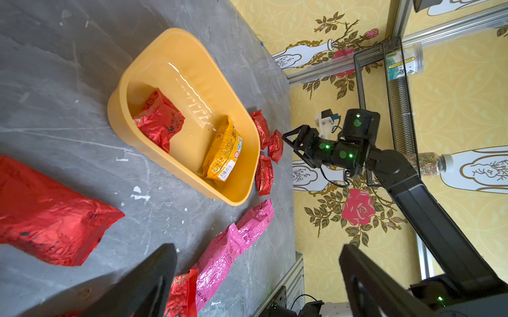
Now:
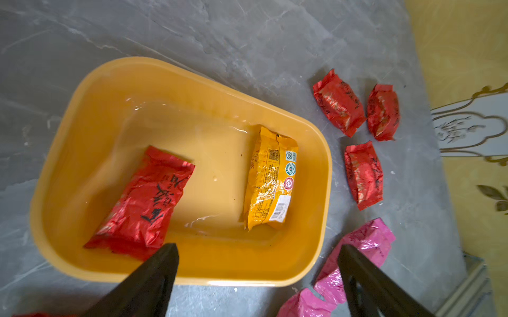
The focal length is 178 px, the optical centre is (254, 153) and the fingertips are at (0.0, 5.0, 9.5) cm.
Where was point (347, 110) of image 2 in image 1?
[264, 133]
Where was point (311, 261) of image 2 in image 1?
[243, 199]
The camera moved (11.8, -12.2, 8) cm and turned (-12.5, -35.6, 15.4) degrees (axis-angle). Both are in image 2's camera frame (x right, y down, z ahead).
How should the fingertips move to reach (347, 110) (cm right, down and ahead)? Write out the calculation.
Same point in image 1: (264, 133)
Lens distortion: small
Corrected for the turn = (264, 133) rotated by (12.5, 35.6, -15.4) degrees = (386, 58)
Parallax in y = 58 - 110 = -52 px
Pixels from centre = 58 - 153 = -95 px
Depth = (focal length * move down - pixels from centre * move ahead) / parallax = (178 * (-12.2) - (-95) * 8) / (-52) = (-2171.6 - (-760)) / (-52) = -1411.6 / (-52) = 27.1 cm
Right of the camera ≈ 14.2 cm
Down from the camera ≈ -6.2 cm
Offset = (right, down, depth) - fingertips = (14.2, -6.2, 27.1) - (0.0, 5.0, 9.5) = (14.2, -11.2, 17.6) cm
Between the fingers? no
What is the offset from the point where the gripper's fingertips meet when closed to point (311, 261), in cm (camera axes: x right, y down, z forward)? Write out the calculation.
Same point in image 1: (243, 199)
Lens distortion: small
Corrected for the turn = (243, 199) rotated by (12.5, 35.6, -15.4) degrees = (373, 148)
Parallax in y = 148 - 261 = -113 px
Pixels from centre = 148 - 153 = -5 px
Depth = (focal length * move down - pixels from centre * move ahead) / parallax = (178 * (-12.2) - (-5) * 8) / (-113) = (-2171.6 - (-40)) / (-113) = -2131.6 / (-113) = 18.9 cm
Right of the camera ≈ 6.0 cm
Down from the camera ≈ 10.9 cm
Offset = (right, down, depth) - fingertips = (6.0, 10.9, 18.9) - (0.0, 5.0, 9.5) = (6.0, 5.9, 9.4) cm
Between the fingers? no
